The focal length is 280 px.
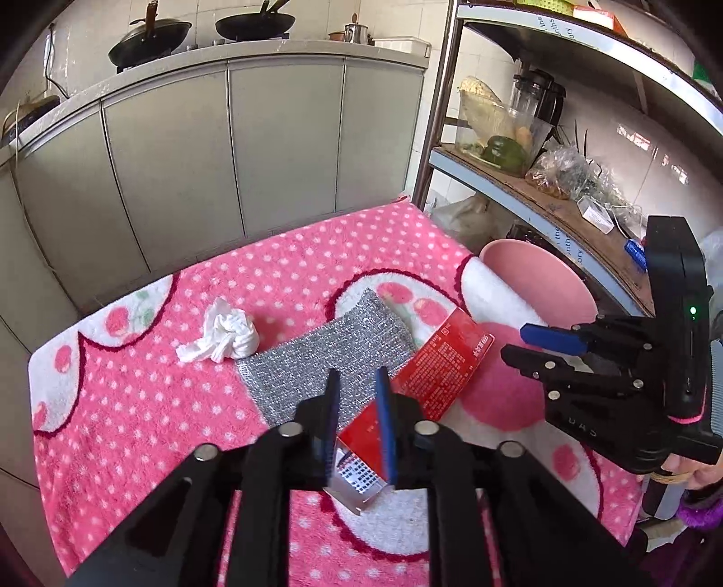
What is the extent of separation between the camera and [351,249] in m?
0.29

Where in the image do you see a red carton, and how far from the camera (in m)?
(441, 366), 0.177 m

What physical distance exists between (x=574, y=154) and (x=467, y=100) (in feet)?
0.89

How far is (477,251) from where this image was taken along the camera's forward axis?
70.5cm

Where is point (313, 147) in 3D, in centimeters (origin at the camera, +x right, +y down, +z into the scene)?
(-16.4, -57.4, 87.6)

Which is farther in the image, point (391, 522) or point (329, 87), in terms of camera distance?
point (329, 87)

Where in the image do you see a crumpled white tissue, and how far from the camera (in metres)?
(224, 337), 0.183 metres

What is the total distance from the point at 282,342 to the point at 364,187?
1087 millimetres

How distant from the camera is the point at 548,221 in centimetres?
40.6

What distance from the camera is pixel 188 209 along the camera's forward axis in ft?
2.50

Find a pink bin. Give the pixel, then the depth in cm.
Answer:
(538, 280), 43.9 cm

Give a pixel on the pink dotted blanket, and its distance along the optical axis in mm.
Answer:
(158, 407), 157 mm

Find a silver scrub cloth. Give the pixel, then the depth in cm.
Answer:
(326, 352), 20.3 cm

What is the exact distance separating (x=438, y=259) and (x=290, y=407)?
21.7 centimetres

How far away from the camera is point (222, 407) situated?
0.555 feet

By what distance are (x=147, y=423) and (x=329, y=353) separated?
0.15 meters

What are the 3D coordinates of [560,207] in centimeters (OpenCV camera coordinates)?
(39.1, -19.5, 41.5)

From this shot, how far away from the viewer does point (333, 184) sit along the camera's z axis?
1048 millimetres

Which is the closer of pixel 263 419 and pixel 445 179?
pixel 263 419

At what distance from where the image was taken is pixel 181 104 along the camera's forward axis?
51.2cm

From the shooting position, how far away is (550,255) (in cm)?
40.3

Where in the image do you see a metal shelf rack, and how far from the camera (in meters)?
(542, 212), 0.405 meters

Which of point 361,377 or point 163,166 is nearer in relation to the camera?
point 361,377
